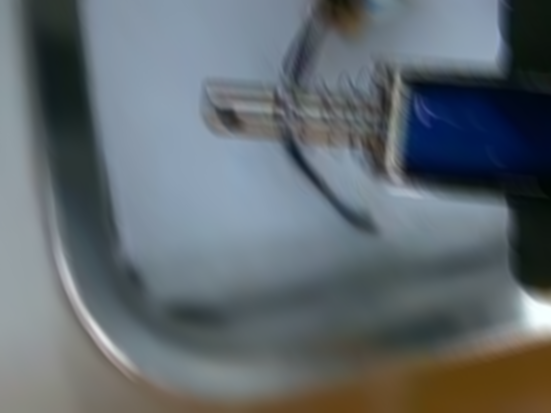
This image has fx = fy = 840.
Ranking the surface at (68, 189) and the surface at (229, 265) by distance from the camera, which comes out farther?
Probably the surface at (229, 265).
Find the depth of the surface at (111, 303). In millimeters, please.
158 mm.
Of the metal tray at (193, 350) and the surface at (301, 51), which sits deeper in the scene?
That would be the surface at (301, 51).
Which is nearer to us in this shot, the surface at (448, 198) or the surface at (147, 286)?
The surface at (147, 286) is closer to the camera.
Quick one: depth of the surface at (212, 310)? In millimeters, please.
That's 190 mm.
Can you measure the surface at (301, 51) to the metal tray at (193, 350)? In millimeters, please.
I get 80 mm.
